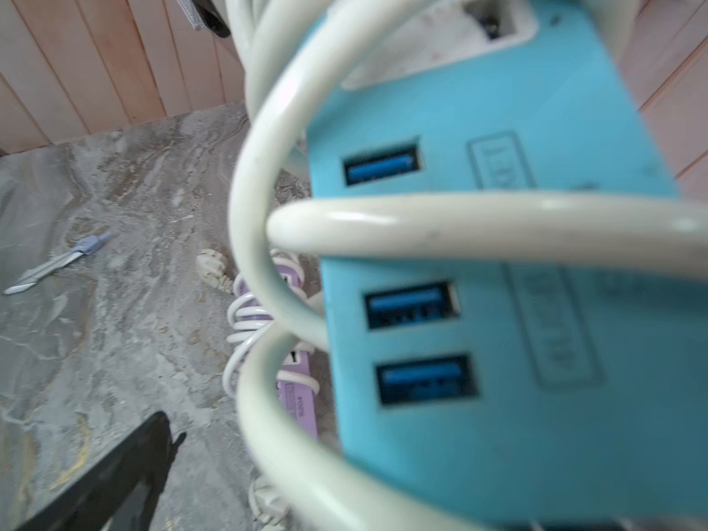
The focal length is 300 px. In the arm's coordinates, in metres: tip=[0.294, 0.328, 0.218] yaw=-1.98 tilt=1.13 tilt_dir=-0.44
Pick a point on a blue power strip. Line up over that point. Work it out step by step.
Blue power strip: pixel (464, 421)
Going straight down, the gripper lands at: (324, 429)
Error right in the picture ~ 0.015 m
Error up in the picture ~ -0.010 m, ignoring height (the point only appears above the landing spot because of the viewpoint)
Picture right, in the arm's axes = (cos(yaw), sin(yaw)) = (cos(-1.98), sin(-1.98)) = (-0.398, -0.917)
Picture up, in the arm's axes = (-sin(yaw), cos(yaw)) = (0.917, -0.398)
Move = error right * picture right + error up * picture up = 0.015 * (-0.398, -0.917) + (-0.010) * (0.917, -0.398) = (-0.015, -0.010) m
New position = tip + move = (0.294, 0.328) + (-0.015, -0.010) = (0.279, 0.318) m
Distance to move = sqrt((-0.015)**2 + (-0.010)**2) = 0.018 m
Lined up already (within 0.02 m)? 0.018 < 0.02, so yes
